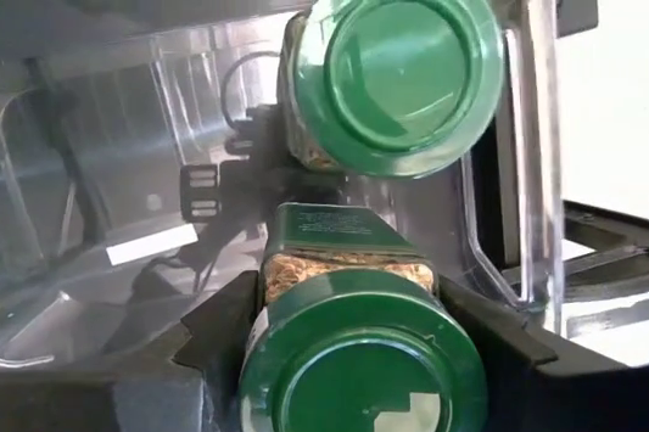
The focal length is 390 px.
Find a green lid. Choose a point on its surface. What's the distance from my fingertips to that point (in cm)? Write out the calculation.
Where the fingertips would meet: at (339, 290), depth ≈ 10.9 cm
Green lid: at (363, 370), depth ≈ 7.1 cm
Ahead = object depth - fingertip depth = 7.1 - 10.9 = -3.8 cm
Right of the fingertips ≈ 0.1 cm
Down from the fingertips ≈ 0.8 cm
Straight-line distance = √(ahead² + right² + down²) = √((-3.8)² + 0.1² + 0.8²) = 3.9 cm
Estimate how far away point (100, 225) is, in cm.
19.6
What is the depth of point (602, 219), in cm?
21.8
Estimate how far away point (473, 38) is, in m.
0.091
